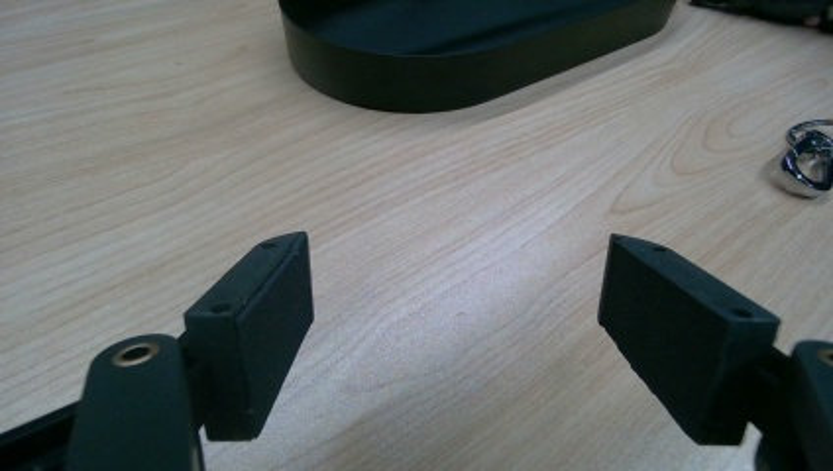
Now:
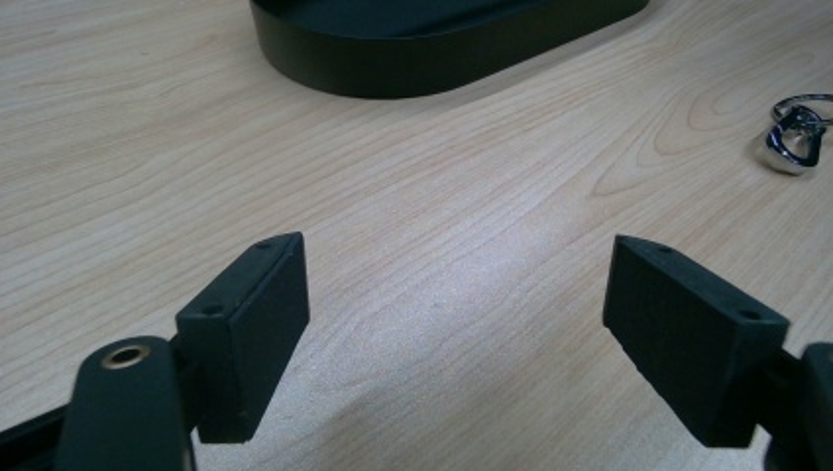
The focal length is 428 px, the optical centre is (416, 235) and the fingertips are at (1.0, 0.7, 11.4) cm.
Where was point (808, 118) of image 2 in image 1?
[823, 143]
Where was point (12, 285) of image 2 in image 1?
[59, 282]
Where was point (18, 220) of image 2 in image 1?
[63, 220]
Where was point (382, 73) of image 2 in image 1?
[407, 88]
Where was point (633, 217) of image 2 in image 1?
[650, 235]
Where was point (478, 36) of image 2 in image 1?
[501, 55]
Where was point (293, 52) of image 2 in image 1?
[320, 65]
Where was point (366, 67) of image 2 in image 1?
[392, 82]
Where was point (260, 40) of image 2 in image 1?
[289, 52]
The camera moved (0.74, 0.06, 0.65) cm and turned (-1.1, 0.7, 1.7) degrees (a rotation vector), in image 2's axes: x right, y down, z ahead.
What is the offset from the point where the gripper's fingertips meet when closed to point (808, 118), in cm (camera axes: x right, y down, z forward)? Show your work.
In image 1: (823, 143)
Lens distortion: small
With the camera's turn undone = (823, 143) rotated by (1.1, -0.7, -1.7) degrees = (812, 124)
Disparity in y = 124 − 118 = 6 px, too small to triangulate
Estimated depth ≈ 20.1 cm
Right of the camera ≈ 18.6 cm
Down from the camera ≈ -5.6 cm
From the fingertips = (right, down, depth) − fingertips = (18.6, -5.6, 20.1) − (1.0, 0.7, 11.4) = (17.6, -6.3, 8.7) cm
If I closed now, would that point be between the fingertips? no
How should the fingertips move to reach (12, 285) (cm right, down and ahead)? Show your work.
In image 1: (59, 282)
Lens distortion: small
With the camera's turn undone = (59, 282) rotated by (1.1, -0.7, -1.7) degrees = (52, 285)
Disparity in x = 52 − 12 = 40 px
Pixels from centre = 52 − 416 = -364 px
Depth = (focal length × move right − pixels from centre × move ahead) / disparity = (428 × 0.74 − (-364) × 0.65) / 40 = (316.72 − (-236.6)) / 40 = 553.32 / 40 = 13.8 cm
Right of the camera ≈ -13.2 cm
Down from the camera ≈ 1.6 cm
From the fingertips = (right, down, depth) − fingertips = (-13.2, 1.6, 13.8) − (1.0, 0.7, 11.4) = (-14.2, 0.9, 2.4) cm
If I closed now, would that point be between the fingertips? no
